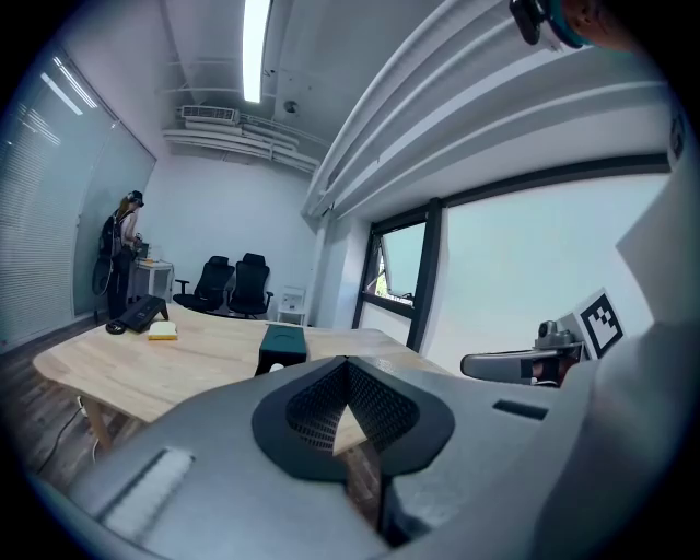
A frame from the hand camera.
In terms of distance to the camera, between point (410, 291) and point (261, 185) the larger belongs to point (261, 185).
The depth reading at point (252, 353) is 0.52m.
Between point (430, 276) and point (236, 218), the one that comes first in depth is point (430, 276).
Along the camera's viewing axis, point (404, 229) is 1.67m out.
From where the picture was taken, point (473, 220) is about 0.95m away.
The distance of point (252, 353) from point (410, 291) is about 1.60m.
